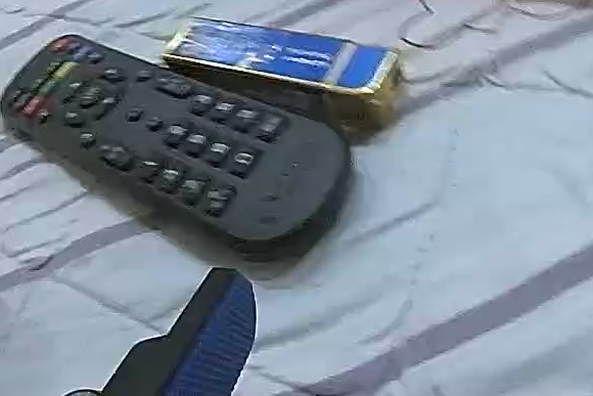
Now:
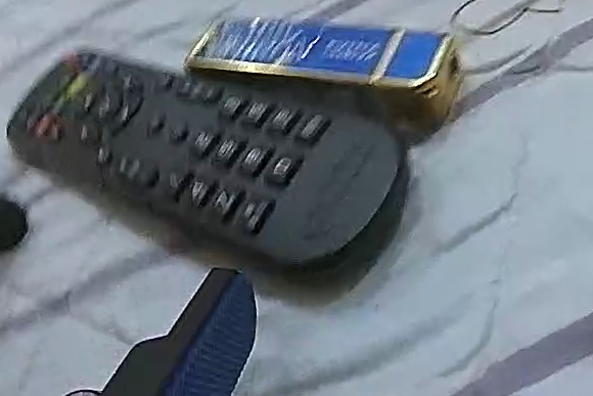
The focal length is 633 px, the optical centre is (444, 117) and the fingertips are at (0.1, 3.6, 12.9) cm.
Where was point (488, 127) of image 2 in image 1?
[422, 132]
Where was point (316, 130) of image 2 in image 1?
[274, 128]
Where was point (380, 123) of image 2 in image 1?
[329, 124]
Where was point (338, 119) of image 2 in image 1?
[294, 119]
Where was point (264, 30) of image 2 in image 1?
[231, 32]
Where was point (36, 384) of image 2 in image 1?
[20, 337]
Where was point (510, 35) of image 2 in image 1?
[449, 51]
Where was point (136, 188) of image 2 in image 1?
[114, 169]
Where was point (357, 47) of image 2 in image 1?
[311, 55]
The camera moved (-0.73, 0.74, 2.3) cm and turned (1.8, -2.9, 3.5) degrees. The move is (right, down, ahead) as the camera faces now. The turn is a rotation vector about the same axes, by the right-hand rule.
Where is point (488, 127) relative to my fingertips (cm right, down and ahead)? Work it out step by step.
Same point in image 1: (422, 132)
Lens distortion: small
Corrected for the turn = (422, 132) rotated by (-1.8, 2.9, -3.5) degrees = (456, 152)
Parallax in x = 456 - 488 = -32 px
Pixels from centre = 456 - 444 = 12 px
Depth = (focal length * move right - pixels from centre * move ahead) / parallax = (633 * (-0.73) - 12 * 2.3) / (-32) = (-462.09 - 27.6) / (-32) = -489.69 / (-32) = 15.3 cm
Right of the camera = (x - centre x) * depth / focal length = (488 - 444) * 15.3 / 633 = 1.1 cm
Down from the camera = (y - centre y) * depth / focal length = (127 - 117) * 15.3 / 633 = 0.2 cm
Offset = (right, down, depth) - fingertips = (1.1, 0.2, 15.3) - (0.1, 3.6, 12.9) = (1.0, -3.4, 2.4) cm
Would the fingertips close on that exact spot? no
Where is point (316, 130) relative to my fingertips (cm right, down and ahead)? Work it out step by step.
Same point in image 1: (274, 128)
Lens distortion: small
Corrected for the turn = (274, 128) rotated by (-1.8, 2.9, -3.5) degrees = (309, 157)
Parallax in y = 157 - 130 = 27 px
Pixels from centre = 157 - 117 = 40 px
Depth = (focal length * move down - pixels from centre * move ahead) / parallax = (633 * 0.74 - 40 * 2.3) / 27 = (468.42 - 92) / 27 = 376.42 / 27 = 13.9 cm
Right of the camera = (x - centre x) * depth / focal length = (316 - 444) * 13.9 / 633 = -2.8 cm
Down from the camera = (y - centre y) * depth / focal length = (130 - 117) * 13.9 / 633 = 0.3 cm
Offset = (right, down, depth) - fingertips = (-2.8, 0.3, 13.9) - (0.1, 3.6, 12.9) = (-2.9, -3.3, 1.0) cm
Would the fingertips close on that exact spot? no
